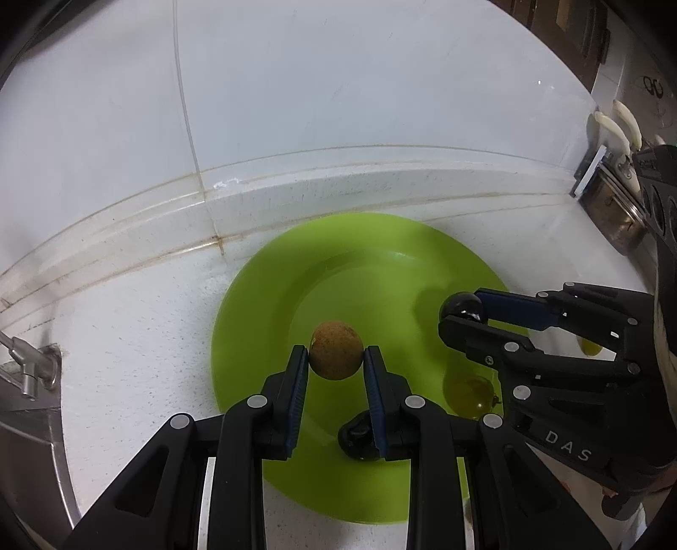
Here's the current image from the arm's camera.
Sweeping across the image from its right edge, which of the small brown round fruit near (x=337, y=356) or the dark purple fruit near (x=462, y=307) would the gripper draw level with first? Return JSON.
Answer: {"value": "the dark purple fruit"}
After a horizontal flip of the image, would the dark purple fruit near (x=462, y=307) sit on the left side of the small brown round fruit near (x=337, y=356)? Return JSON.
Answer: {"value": "yes"}
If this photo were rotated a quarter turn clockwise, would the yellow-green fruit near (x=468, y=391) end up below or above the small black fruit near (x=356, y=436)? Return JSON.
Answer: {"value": "below"}
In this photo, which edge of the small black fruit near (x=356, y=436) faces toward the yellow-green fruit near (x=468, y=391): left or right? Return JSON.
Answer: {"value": "right"}
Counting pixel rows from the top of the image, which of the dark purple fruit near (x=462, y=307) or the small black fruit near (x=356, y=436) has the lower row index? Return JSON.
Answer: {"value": "the dark purple fruit"}
